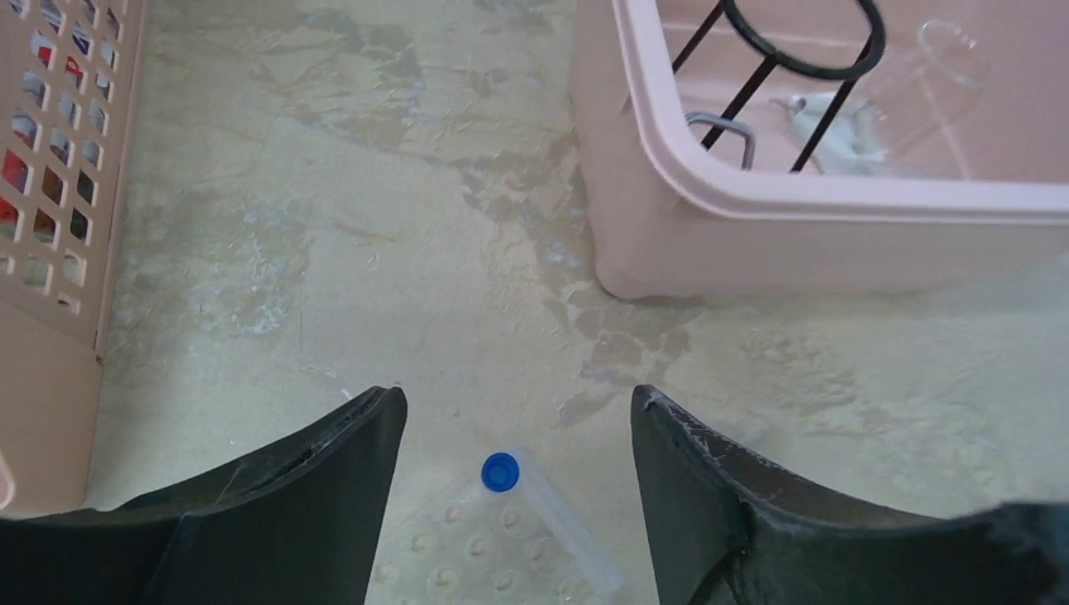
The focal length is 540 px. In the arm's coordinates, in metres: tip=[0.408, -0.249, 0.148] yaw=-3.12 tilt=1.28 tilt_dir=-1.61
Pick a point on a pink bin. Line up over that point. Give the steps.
Pink bin: pixel (744, 251)
Where the gripper would land: (473, 469)
Gap right in the picture ≈ 0.107 m
Gap up in the picture ≈ 0.083 m
Picture right, in the arm's axes = (cos(yaw), sin(yaw)) = (cos(-3.12), sin(-3.12)) = (-1.000, -0.022)
Picture up, in the arm's axes = (-sin(yaw), cos(yaw)) = (0.022, -1.000)
Move = gap right * picture right + gap up * picture up = 0.107 * (-1.000, -0.022) + 0.083 * (0.022, -1.000) = (-0.105, -0.085) m
Goal = tip + move = (0.408, -0.249) + (-0.105, -0.085) = (0.303, -0.334) m
Distance to move = sqrt((-0.105)^2 + (-0.085)^2) = 0.135 m
Lined up before moving (within 0.02 m)? 0.135 >= 0.02, so no
